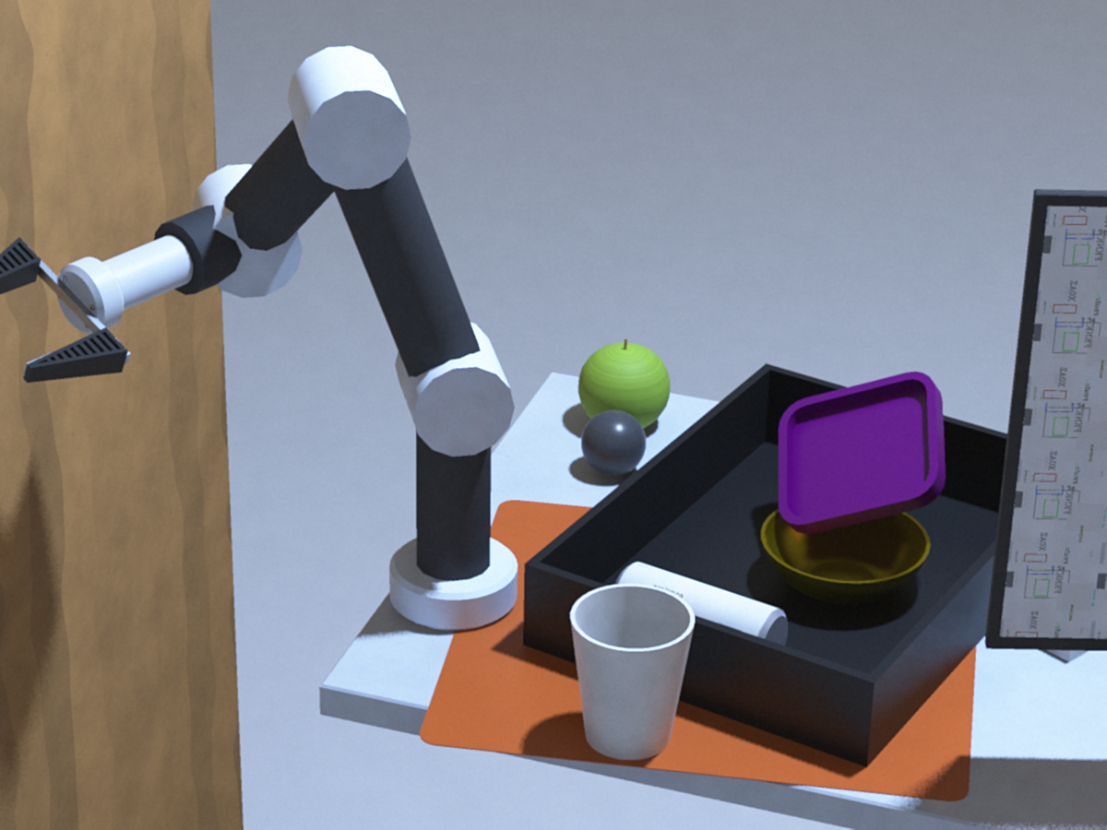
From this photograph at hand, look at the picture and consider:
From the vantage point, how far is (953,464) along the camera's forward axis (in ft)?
8.056

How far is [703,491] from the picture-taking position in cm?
246.4

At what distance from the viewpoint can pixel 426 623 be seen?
2276 mm

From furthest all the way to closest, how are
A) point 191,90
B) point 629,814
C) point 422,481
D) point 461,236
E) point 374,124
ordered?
point 461,236 > point 629,814 > point 191,90 > point 422,481 > point 374,124

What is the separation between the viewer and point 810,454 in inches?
93.73

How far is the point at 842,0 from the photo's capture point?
570.9 cm

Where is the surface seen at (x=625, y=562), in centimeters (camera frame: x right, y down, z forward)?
(6.0, 12.1, 236.7)

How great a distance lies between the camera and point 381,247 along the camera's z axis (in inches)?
83.72

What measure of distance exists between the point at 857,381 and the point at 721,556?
6.399ft

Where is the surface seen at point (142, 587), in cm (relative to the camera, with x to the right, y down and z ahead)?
(-38.6, 16.2, 270.2)

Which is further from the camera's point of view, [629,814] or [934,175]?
[934,175]

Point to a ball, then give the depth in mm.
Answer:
(613, 443), 2465 mm

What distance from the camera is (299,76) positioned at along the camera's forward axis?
211.0 centimetres

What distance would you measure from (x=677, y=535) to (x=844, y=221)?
2.452 m

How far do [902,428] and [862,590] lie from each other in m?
0.155

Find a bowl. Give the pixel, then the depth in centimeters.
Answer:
(848, 557), 237.3 centimeters

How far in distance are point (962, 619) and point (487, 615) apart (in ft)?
1.221

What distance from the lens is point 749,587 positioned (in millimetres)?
2337

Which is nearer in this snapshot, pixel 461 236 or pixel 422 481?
pixel 422 481
